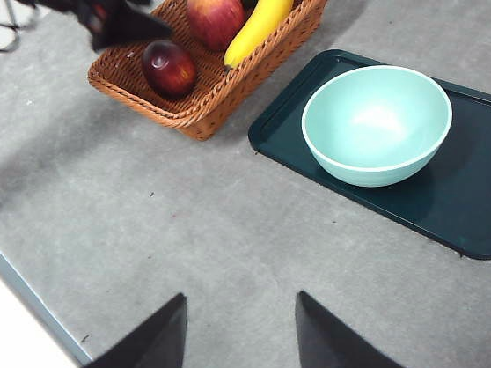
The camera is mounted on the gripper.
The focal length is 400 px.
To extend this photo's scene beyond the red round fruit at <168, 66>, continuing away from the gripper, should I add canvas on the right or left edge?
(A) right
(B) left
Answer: B
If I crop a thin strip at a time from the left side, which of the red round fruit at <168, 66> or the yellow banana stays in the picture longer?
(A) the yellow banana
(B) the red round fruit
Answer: A
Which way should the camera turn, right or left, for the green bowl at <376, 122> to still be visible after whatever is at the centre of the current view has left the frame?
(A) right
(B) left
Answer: A
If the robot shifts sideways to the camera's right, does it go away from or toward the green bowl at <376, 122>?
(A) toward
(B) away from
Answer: A
